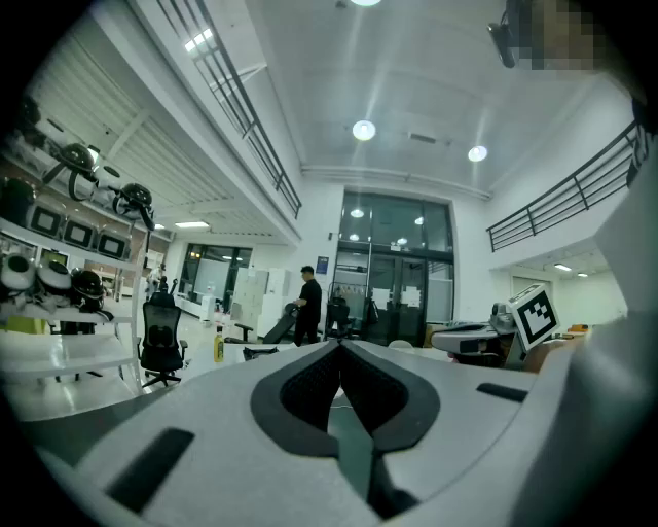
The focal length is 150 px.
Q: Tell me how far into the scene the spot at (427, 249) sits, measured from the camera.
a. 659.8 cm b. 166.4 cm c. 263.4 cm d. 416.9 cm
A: d.
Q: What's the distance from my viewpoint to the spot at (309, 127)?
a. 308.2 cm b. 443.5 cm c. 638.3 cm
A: a.
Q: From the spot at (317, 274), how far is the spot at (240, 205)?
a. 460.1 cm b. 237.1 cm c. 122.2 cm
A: b.
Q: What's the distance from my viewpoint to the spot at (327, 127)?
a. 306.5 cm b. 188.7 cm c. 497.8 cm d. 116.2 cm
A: a.
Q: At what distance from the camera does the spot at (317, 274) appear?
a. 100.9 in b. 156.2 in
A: b.
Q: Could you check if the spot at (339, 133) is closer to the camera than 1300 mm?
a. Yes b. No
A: b.
